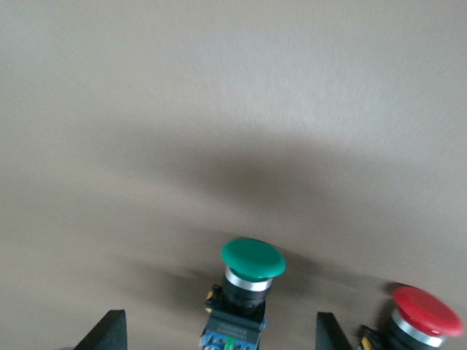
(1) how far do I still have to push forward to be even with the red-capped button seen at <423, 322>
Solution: 1.5 cm
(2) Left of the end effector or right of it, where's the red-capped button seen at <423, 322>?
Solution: right
